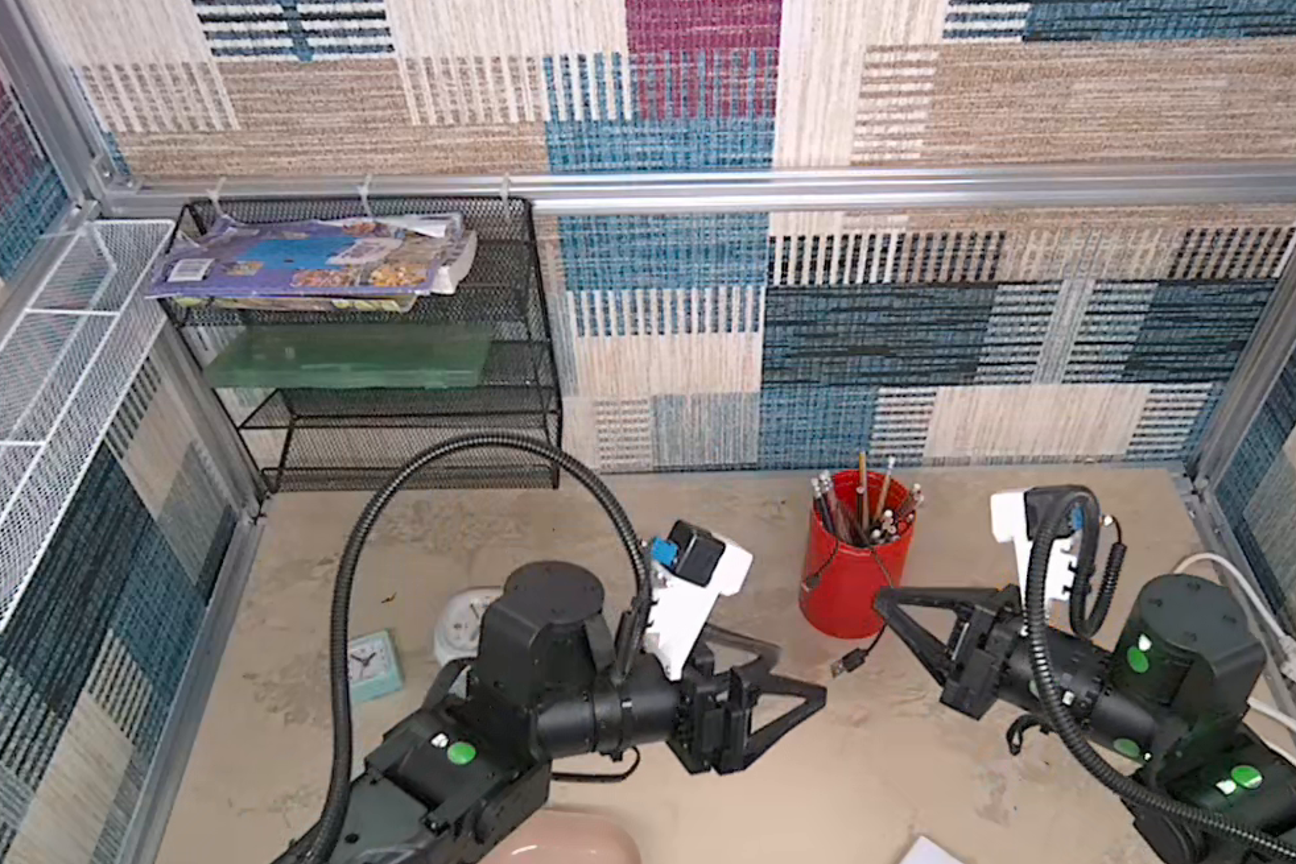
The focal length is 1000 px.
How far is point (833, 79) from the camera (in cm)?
89.5
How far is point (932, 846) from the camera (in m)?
0.903
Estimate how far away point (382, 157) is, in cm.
94.4
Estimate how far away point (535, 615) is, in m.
0.547
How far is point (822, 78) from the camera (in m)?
0.894
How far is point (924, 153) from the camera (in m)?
0.958
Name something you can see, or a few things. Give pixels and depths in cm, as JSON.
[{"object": "colourful magazine on shelf", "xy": [321, 257], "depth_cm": 84.3}, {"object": "green folder on shelf", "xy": [256, 355], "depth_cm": 101.5}]
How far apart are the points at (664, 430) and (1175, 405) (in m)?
0.615
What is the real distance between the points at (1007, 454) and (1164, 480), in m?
0.191
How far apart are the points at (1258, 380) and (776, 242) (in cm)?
58.8
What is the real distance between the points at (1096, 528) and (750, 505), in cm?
63.7
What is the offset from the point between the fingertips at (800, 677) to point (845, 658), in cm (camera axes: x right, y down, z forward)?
3.5, -1.1, 2.5
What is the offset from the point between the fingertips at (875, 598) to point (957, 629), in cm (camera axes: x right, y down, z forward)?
4.6, 2.0, -3.9
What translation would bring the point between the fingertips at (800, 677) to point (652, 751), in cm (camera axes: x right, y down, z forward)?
-10.0, 4.4, -4.0
